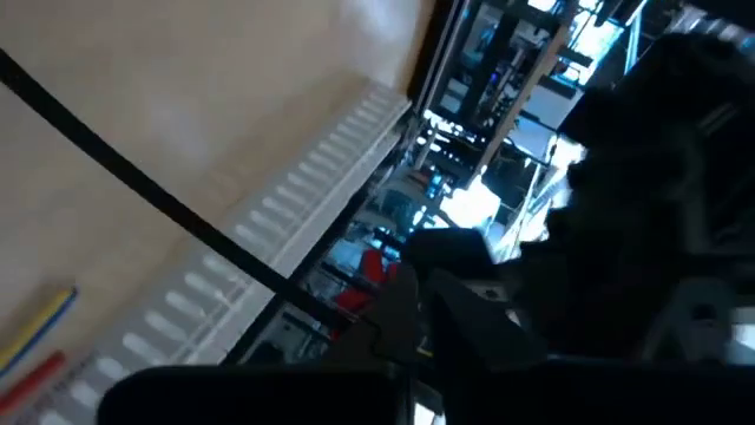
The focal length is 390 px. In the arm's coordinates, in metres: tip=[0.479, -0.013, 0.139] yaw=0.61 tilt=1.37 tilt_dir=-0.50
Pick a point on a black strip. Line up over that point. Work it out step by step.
Black strip: pixel (19, 82)
Going straight down, the gripper lands at: (47, 106)
Offset right in the picture ≈ 0.003 m
Offset up in the picture ≈ 0.009 m
Picture right, in the arm's axes = (cos(yaw), sin(yaw)) = (cos(0.61), sin(0.61)) = (0.820, 0.573)
Picture up, in the arm's axes = (-sin(yaw), cos(yaw)) = (-0.573, 0.820)
Move = offset right × picture right + offset up × picture up = 0.003 × (0.820, 0.573) + 0.009 × (-0.573, 0.820) = (-0.003, 0.009) m
New position = tip + move = (0.479, -0.013) + (-0.003, 0.009) = (0.476, -0.004) m
Length of the move = √((-0.003)² + 0.009²) = 0.009 m
Lined up already (within 0.02 m)? 0.009 < 0.02, so yes
